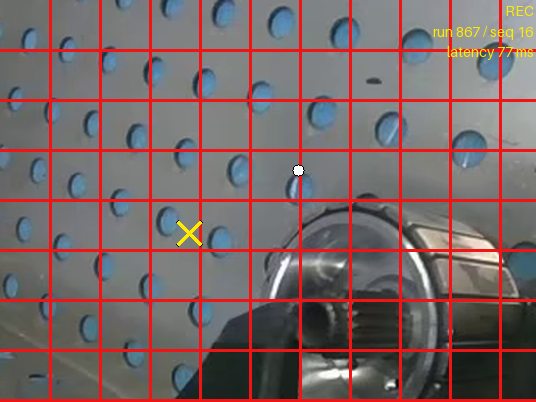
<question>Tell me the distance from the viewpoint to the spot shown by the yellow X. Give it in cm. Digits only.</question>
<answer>14.8</answer>
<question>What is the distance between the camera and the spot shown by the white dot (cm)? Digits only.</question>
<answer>13.4</answer>
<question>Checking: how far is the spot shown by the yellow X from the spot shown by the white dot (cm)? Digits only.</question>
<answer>3.0</answer>
